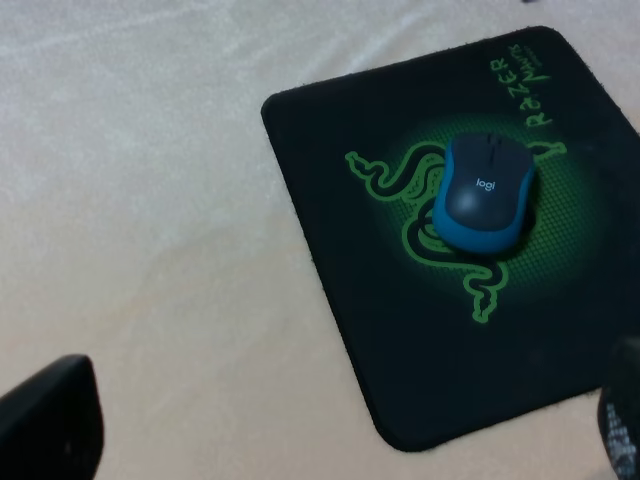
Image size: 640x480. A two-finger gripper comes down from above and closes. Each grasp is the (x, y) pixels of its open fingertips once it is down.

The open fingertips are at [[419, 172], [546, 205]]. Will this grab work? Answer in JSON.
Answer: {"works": true}

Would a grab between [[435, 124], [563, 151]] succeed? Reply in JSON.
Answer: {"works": false, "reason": "misses"}

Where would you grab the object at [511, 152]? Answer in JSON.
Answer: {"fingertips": [[421, 188], [540, 211]]}

